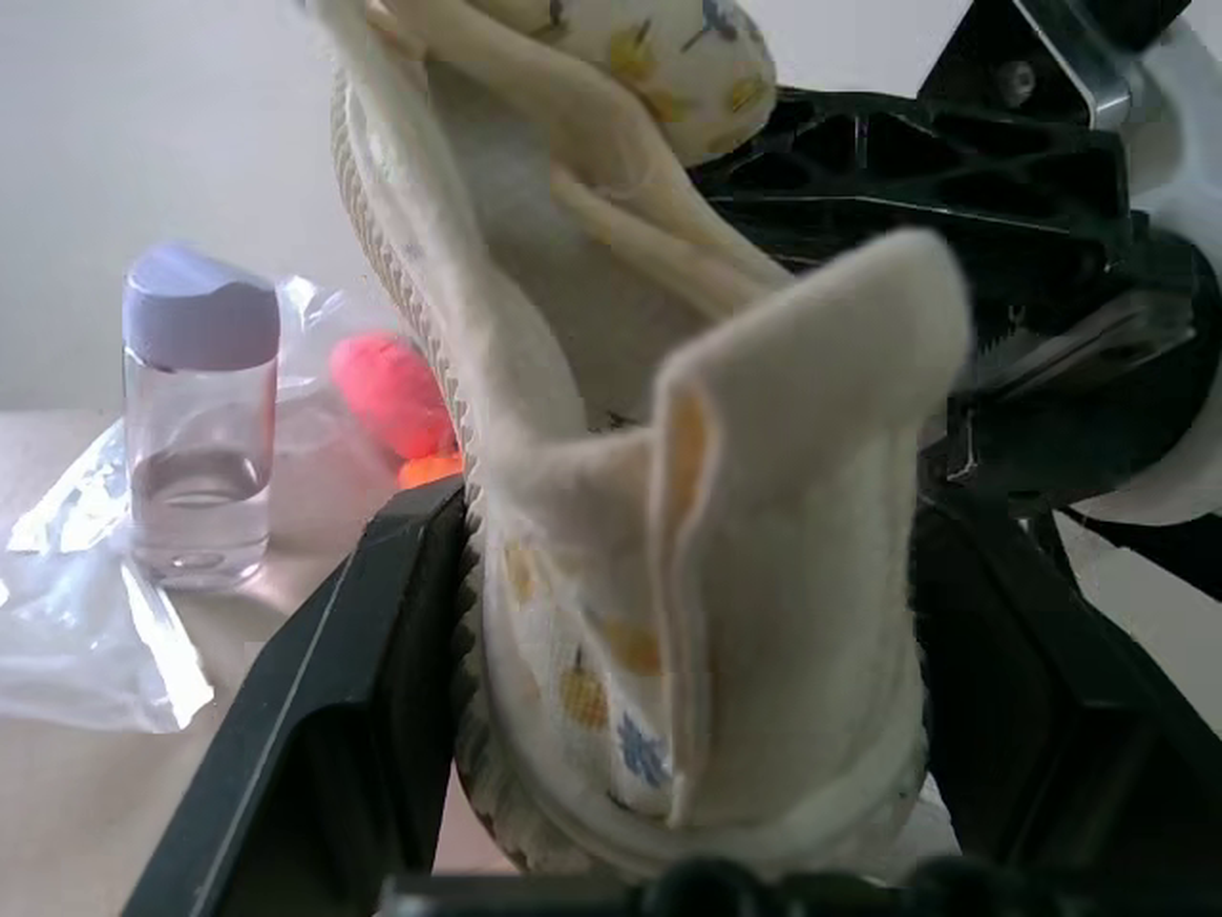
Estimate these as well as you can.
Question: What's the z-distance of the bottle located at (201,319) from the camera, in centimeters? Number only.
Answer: 26.3

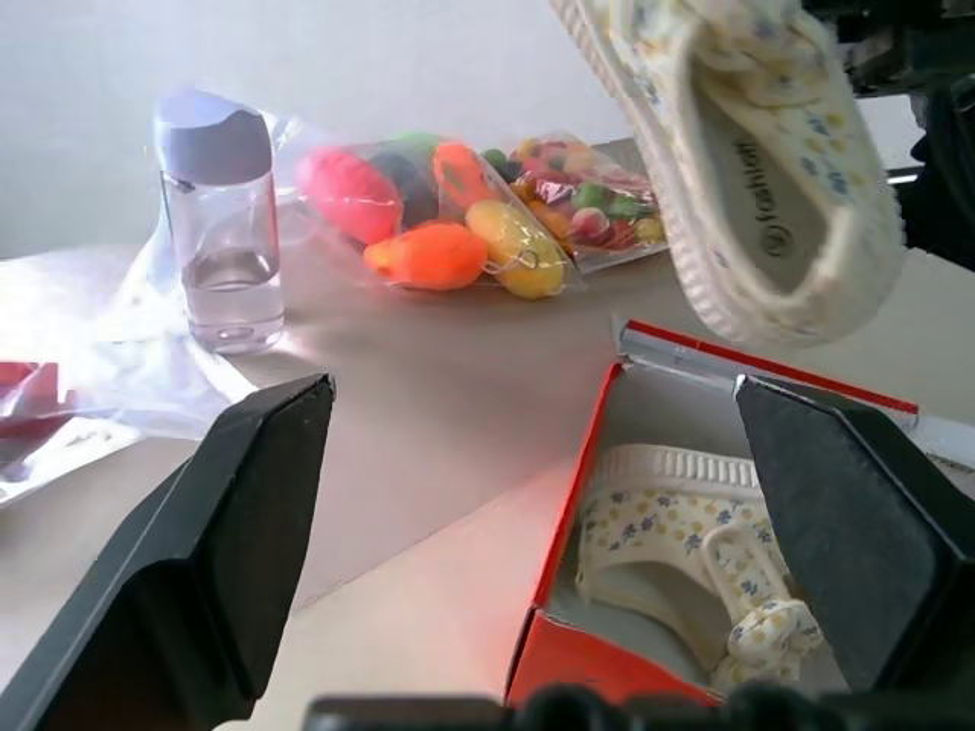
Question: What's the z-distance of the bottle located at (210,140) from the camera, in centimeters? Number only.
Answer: 28.0

